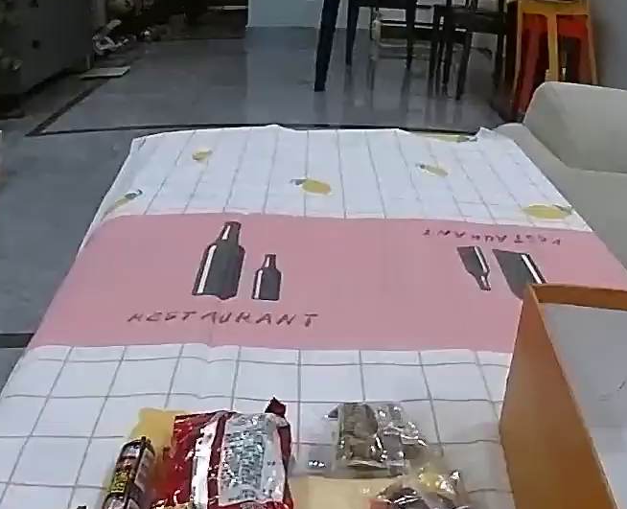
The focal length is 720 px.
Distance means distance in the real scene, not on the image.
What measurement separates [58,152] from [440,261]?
2042 millimetres

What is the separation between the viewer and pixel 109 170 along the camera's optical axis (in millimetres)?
2230

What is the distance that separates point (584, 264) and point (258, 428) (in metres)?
0.477

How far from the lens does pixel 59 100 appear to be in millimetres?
3228

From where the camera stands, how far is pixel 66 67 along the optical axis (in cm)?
353.9

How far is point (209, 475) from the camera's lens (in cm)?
37.1

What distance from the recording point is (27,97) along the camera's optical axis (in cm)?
327.1

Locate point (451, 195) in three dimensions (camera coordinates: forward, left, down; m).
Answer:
(0.912, -0.175, -0.079)

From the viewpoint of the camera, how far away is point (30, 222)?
1.828m

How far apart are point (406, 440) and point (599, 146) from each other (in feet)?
2.923

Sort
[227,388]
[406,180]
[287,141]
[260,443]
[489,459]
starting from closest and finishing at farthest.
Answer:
[260,443] → [489,459] → [227,388] → [406,180] → [287,141]

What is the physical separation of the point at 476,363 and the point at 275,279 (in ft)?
0.697

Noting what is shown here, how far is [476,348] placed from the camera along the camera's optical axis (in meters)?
0.566

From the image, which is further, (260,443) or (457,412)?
(457,412)

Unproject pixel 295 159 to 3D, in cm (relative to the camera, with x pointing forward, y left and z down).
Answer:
(101.3, 2.6, -13.5)

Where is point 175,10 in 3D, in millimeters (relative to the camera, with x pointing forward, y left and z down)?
(5468, 1106, -1991)

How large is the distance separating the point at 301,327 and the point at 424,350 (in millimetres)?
103

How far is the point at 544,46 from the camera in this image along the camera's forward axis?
2.774 m

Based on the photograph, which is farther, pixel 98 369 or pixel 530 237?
pixel 530 237

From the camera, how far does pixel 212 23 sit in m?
5.358

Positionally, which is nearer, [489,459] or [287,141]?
[489,459]

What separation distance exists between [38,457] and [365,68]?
3764 mm

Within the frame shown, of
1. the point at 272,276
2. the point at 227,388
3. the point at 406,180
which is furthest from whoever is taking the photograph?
the point at 406,180
